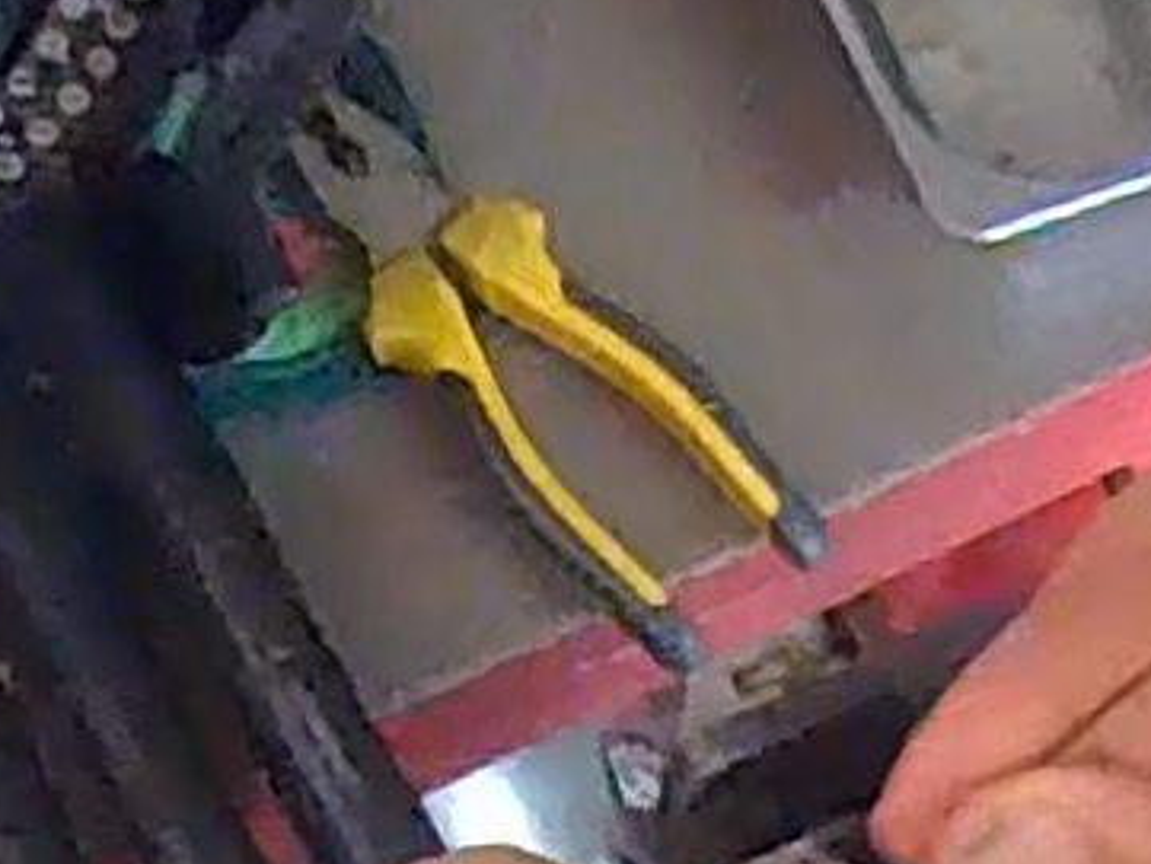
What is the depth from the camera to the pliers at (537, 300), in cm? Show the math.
Edge pixels: (336, 92), (774, 559)
Actual size across the view: about 16.5 cm
Size in pixels = sqrt((774 - 336)^2 + (559 - 92)^2) = 640 px
Focal length: about 2290 px
Distance from the camera = focal length * actual size / size in pixels = 2290 * 16.5 / 640 = 59.0 cm
